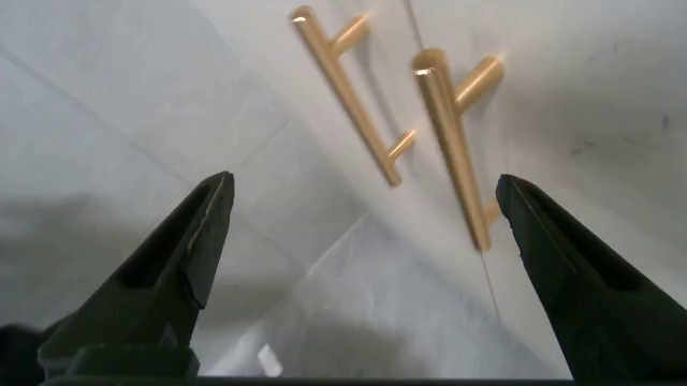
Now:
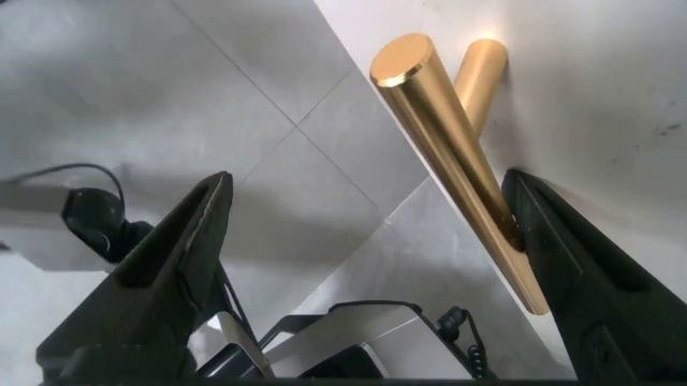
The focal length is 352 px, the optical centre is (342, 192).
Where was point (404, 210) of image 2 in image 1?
[325, 263]
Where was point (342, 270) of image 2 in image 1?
[263, 324]
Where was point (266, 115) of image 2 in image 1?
[174, 189]
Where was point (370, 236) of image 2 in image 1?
[292, 288]
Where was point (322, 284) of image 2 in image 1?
[241, 341]
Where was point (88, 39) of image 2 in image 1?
out of view
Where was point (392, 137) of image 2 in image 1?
[310, 200]
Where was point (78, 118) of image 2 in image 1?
out of view
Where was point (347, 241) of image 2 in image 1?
[268, 296]
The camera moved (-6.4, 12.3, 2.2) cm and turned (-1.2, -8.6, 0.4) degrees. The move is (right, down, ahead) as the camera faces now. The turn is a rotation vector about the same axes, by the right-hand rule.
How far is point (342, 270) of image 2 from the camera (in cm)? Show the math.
In image 1: (263, 324)
Lens distortion: small
Without the rotation = (263, 324) rotated by (1.2, 8.6, -0.4) degrees = (318, 313)
Shift in y = 313 - 270 = 43 px
Pixels from centre = 313 - 192 = 121 px
Depth = (focal length · move down - pixels from centre · move ahead) / shift = (352 · 12.3 - 121 · 2.2) / 43 = (4329.6 - 266.2) / 43 = 4063.4 / 43 = 94.5 cm
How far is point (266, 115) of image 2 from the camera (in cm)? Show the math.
In image 1: (174, 189)
Lens distortion: small
Without the rotation = (174, 189) rotated by (1.2, 8.6, -0.4) degrees = (235, 183)
Shift in y = 183 - 115 = 68 px
Pixels from centre = 183 - 192 = -9 px
Depth = (focal length · move down - pixels from centre · move ahead) / shift = (352 · 12.3 - (-9) · 2.2) / 68 = (4329.6 - (-19.8)) / 68 = 4349.4 / 68 = 64.0 cm
